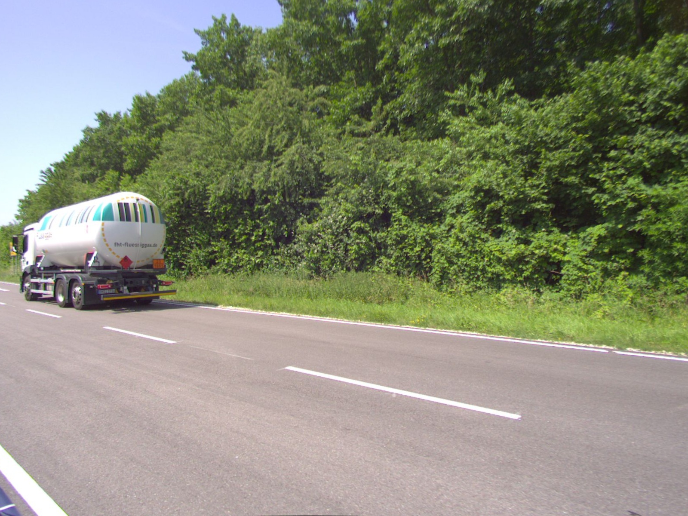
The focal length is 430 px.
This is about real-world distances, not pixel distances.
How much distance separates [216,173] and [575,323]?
20.7 meters

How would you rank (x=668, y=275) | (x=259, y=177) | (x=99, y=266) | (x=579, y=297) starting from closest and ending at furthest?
1. (x=668, y=275)
2. (x=579, y=297)
3. (x=99, y=266)
4. (x=259, y=177)

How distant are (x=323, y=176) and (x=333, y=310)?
949 centimetres

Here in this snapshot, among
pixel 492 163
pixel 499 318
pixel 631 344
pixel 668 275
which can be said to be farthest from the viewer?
pixel 492 163

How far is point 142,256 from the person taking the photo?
11.7 m

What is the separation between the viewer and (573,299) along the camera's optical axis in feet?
38.4

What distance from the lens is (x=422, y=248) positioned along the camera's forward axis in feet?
48.6

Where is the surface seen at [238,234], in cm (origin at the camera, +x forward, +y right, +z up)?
(2085, -526, 110)

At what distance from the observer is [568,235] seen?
12599 millimetres

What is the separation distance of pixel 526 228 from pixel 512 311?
129 inches

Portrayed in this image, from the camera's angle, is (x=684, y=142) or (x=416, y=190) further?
(x=416, y=190)

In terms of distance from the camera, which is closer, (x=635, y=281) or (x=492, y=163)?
(x=635, y=281)

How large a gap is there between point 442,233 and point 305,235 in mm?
5944

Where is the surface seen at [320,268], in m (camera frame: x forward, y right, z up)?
(17.14, -0.95, -0.38)

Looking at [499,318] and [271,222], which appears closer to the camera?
[499,318]

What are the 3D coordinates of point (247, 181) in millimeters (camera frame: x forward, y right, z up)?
(19221, -4385, 3376)

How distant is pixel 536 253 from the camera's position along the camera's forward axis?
1233cm

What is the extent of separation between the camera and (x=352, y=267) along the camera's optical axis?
1660 centimetres

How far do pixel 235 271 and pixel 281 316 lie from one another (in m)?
10.3

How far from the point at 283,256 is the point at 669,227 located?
13.7 meters

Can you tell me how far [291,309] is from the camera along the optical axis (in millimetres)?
12751

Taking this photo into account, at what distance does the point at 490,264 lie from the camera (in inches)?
520

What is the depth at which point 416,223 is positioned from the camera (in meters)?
15.7
